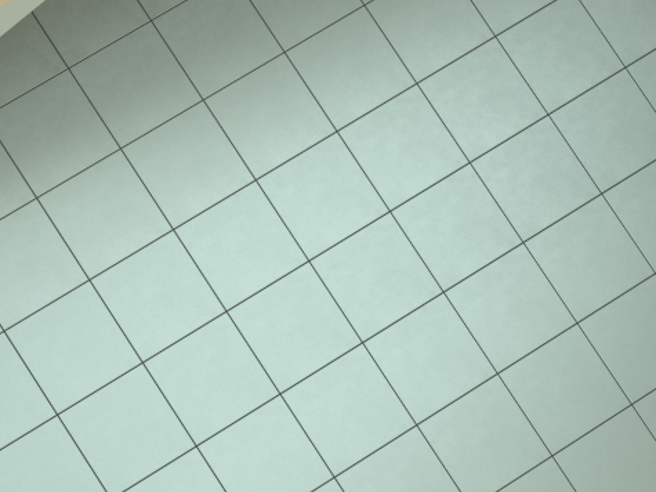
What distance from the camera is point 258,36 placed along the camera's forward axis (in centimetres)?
422

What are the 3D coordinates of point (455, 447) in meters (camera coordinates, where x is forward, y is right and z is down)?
(3.83, 0.42, 0.65)

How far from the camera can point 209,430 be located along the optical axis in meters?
3.74

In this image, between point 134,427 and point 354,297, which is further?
point 354,297

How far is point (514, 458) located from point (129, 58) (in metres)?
1.83

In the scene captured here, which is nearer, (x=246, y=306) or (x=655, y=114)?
(x=246, y=306)

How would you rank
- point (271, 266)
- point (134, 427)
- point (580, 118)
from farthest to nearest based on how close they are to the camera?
1. point (580, 118)
2. point (271, 266)
3. point (134, 427)

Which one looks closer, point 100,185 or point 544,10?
point 100,185

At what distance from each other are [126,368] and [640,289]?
173cm

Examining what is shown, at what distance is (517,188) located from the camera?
4169 millimetres

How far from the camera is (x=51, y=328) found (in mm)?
3778

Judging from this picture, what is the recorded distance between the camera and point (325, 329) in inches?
154

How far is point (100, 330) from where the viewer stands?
3.80 meters

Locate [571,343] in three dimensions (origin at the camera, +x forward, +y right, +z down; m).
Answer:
(4.01, 0.80, 0.33)

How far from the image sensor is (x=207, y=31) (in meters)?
4.20

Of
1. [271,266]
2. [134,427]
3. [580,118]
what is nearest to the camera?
[134,427]

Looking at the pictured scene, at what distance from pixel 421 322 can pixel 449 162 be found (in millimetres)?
559

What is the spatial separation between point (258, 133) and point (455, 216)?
71cm

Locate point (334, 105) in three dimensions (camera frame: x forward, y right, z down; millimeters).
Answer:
(4175, 16, -446)

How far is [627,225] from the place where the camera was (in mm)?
4179

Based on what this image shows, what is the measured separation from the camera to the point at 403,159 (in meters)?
4.14

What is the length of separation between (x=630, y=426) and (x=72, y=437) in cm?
183

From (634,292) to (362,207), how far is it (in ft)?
3.12
